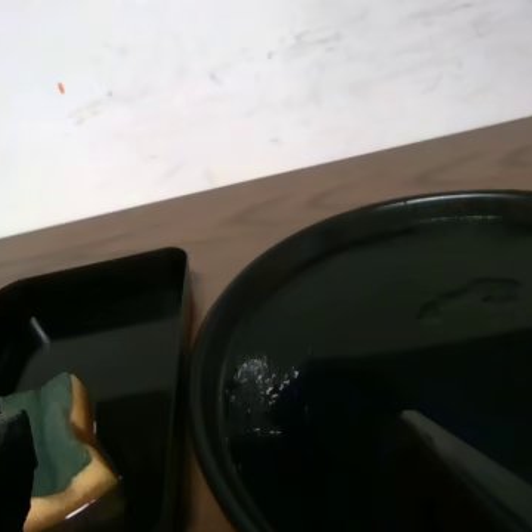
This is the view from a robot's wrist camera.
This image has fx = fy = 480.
Projected onto the approach axis, the distance from the fingertips to the rectangular tray at x=90, y=322 comes to 11.9 inches.
To bring the tool in line with the rectangular tray at x=90, y=322, nudge it left.
